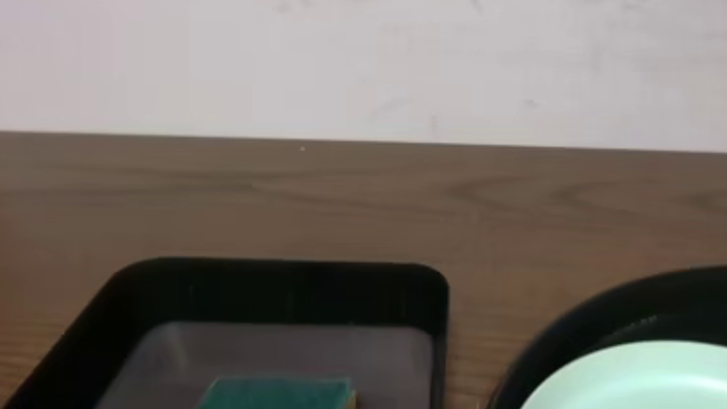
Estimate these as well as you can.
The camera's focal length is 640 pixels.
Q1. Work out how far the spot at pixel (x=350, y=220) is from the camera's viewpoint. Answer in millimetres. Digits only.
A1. 497

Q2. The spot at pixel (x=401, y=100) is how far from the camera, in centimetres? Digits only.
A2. 59.6

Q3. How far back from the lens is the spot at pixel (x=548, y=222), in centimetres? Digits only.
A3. 47.4

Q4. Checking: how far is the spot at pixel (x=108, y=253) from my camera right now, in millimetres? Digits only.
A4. 476

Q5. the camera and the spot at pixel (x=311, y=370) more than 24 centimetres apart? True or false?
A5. true

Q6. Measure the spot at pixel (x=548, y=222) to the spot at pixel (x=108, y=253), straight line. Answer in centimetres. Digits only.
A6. 32.2

